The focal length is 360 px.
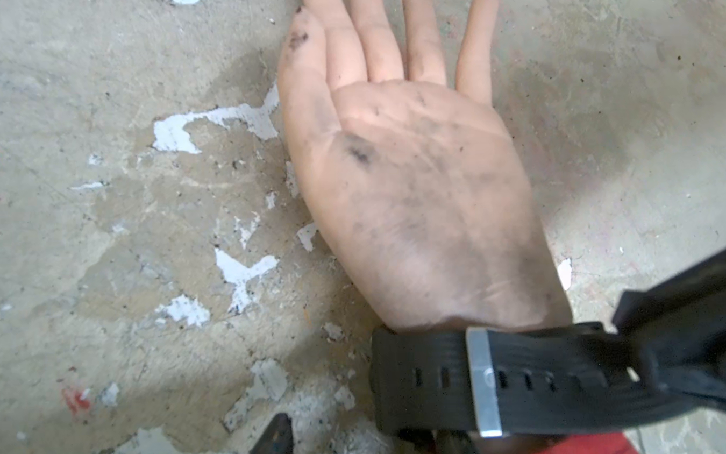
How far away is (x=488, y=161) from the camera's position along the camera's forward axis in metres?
0.126

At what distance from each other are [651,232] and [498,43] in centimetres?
14.4

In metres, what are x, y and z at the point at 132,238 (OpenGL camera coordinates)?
(-0.078, -0.004, -0.124)

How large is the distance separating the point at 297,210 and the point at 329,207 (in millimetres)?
50

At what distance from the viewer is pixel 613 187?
0.720ft

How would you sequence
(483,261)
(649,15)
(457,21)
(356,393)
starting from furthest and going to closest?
(649,15) > (457,21) > (356,393) > (483,261)

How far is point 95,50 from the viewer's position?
0.141 metres

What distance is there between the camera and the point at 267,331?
0.420ft

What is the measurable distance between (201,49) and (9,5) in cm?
6.5

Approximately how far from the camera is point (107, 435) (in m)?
0.105

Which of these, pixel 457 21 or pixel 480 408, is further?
pixel 457 21

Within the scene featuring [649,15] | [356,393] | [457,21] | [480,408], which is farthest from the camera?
[649,15]

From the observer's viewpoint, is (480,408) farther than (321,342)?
No

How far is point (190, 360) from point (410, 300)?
0.075 meters

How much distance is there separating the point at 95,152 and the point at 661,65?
38.9 cm

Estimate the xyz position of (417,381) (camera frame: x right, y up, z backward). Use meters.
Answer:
(0.014, -0.037, -0.092)

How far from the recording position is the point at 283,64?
0.382 ft

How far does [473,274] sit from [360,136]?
0.050m

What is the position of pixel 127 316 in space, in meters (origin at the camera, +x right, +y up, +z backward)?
(-0.074, -0.027, -0.116)

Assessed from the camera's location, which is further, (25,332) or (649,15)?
(649,15)

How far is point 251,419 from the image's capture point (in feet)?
0.386

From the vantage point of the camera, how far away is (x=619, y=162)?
9.05 inches

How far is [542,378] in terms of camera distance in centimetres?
8.7
